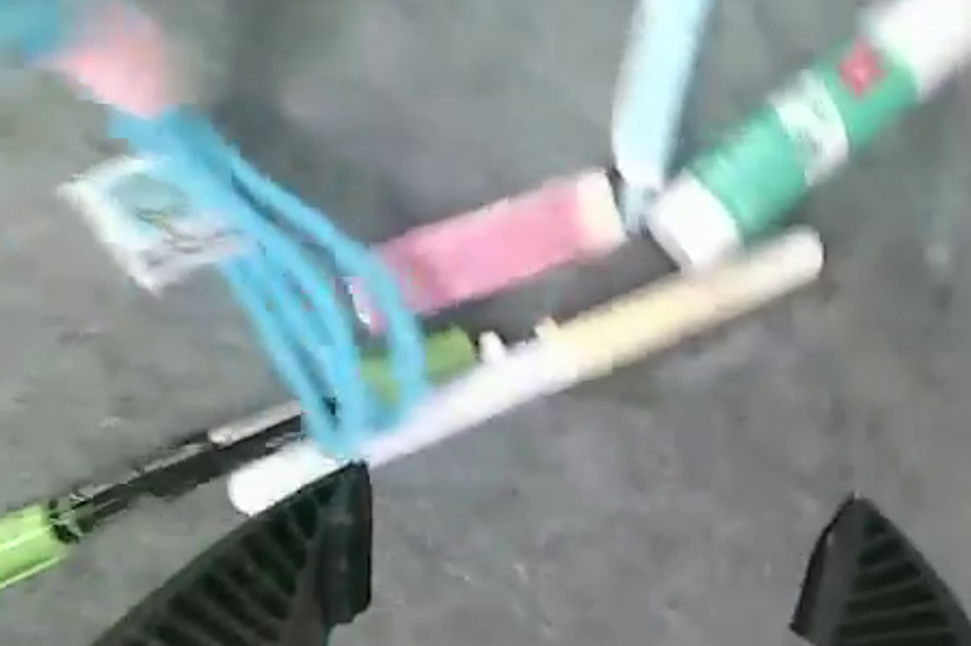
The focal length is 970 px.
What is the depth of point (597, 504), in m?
0.231
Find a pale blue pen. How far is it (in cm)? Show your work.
Position in the image: (677, 22)
Edges: (634, 11), (707, 32)
Apparent size = √((707 - 634)² + (32 - 11)²) = 76 px
Real size ≈ 1.7 cm
Distance from the camera = focal length · real size / apparent size = 970 · 1.7 / 76 = 21.7 cm
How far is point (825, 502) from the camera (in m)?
0.235
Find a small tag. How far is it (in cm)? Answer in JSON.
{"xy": [145, 217], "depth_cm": 21.5}
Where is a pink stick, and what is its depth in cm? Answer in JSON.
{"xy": [494, 245], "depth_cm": 21.0}
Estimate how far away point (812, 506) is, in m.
0.235
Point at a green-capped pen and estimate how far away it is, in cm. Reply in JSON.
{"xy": [74, 528], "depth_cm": 21.8}
